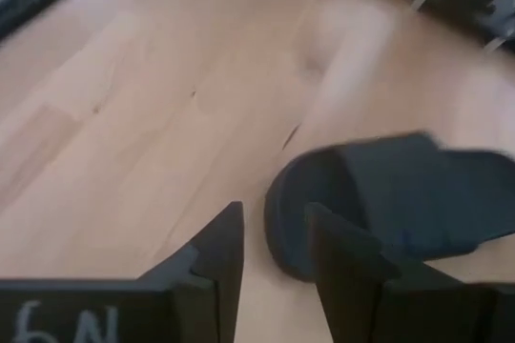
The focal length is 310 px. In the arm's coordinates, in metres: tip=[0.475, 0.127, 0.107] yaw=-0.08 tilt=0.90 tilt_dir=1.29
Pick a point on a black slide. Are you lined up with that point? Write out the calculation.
Black slide: at (438, 199)
Spot straight below the gripper: (216, 276)
Gap right in the image ≈ 0.144 m
Gap up in the image ≈ 0.049 m
Image right, in the arm's axes = (cos(yaw), sin(yaw)) = (cos(-0.08), sin(-0.08)) = (0.997, -0.080)
Image up, in the arm's axes = (-sin(yaw), cos(yaw)) = (0.080, 0.997)
Move = gap right · image right + gap up · image up = 0.144 · (0.997, -0.080) + 0.049 · (0.080, 0.997) = (0.147, 0.037) m
New position = tip + move = (0.475, 0.127) + (0.147, 0.037) = (0.622, 0.164) m
Length of the move = √(0.147² + 0.037²) = 0.152 m
Lined up (within 0.02 m)? 0.152 ≥ 0.02, so no
